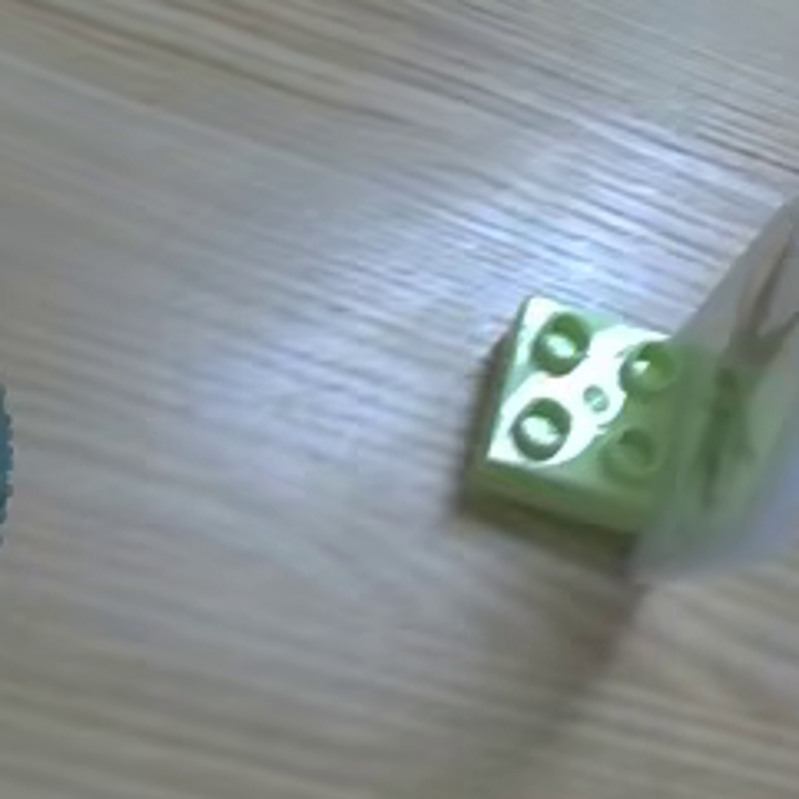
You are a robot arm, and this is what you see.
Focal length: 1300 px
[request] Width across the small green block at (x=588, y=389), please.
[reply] 34 mm
